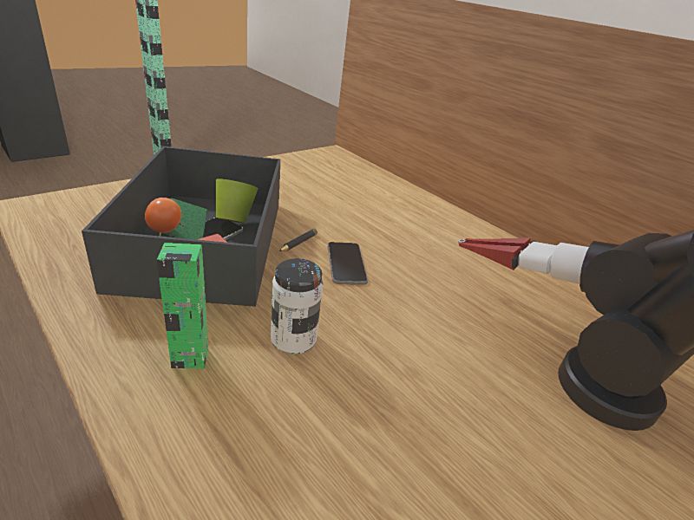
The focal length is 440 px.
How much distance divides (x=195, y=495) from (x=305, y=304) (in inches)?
10.19

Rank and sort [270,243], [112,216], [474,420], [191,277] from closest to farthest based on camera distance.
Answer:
[191,277] < [474,420] < [112,216] < [270,243]

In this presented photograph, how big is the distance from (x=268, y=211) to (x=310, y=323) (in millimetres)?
275

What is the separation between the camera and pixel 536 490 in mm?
534

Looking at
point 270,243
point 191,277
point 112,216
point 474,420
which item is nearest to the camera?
point 191,277

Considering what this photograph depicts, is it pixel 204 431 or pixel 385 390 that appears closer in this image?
pixel 204 431

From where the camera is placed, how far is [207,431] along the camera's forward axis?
0.545 meters

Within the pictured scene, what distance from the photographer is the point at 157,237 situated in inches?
26.55

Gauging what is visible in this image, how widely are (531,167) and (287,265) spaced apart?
670 millimetres

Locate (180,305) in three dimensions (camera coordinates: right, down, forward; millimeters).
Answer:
(-211, 58, 559)

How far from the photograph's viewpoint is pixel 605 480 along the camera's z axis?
556mm

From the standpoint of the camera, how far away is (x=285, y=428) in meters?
0.562

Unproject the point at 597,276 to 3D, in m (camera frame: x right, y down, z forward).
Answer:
(0.367, 0.024, 0.649)

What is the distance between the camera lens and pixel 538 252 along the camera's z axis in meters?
0.735

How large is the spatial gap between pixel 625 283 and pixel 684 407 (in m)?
0.239

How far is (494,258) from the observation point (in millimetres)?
783

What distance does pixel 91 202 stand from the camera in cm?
97.4

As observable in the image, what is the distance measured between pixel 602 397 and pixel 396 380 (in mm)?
292

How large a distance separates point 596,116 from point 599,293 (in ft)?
1.390

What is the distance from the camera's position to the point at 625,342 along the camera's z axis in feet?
1.912

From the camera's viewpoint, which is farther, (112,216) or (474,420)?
(112,216)

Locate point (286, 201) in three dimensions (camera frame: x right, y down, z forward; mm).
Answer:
(-149, -145, 1095)

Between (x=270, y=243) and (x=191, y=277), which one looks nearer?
(x=191, y=277)
